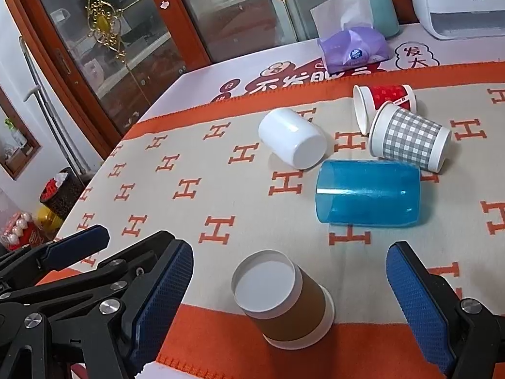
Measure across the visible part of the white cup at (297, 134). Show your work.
Actual size ~ 6.4 cm
Opposite edges: (281, 159), (307, 120)
Apparent size = sqrt((307 - 281)**2 + (159 - 120)**2) = 47 px
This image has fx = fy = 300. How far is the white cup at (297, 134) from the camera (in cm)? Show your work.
Depth = focal length * actual size / apparent size = 300 * 6.4 / 47 = 40.9 cm
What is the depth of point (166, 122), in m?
0.700
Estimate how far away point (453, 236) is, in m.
0.270
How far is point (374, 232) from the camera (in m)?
0.309
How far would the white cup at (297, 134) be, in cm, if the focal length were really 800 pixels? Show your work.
Depth = focal length * actual size / apparent size = 800 * 6.4 / 47 = 108.9 cm
